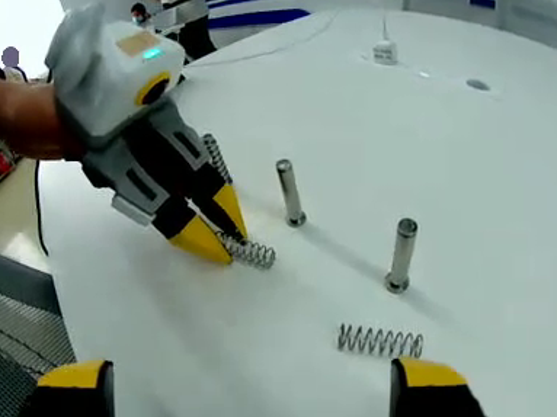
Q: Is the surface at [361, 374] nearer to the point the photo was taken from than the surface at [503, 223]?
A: Yes.
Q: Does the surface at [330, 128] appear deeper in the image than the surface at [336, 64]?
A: No.
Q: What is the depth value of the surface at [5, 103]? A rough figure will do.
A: 15 cm.
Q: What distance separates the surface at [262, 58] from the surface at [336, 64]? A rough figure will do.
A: 19 cm.
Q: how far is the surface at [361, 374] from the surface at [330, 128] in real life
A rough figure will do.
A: 27 cm.
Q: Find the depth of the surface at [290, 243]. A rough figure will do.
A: 24 cm.
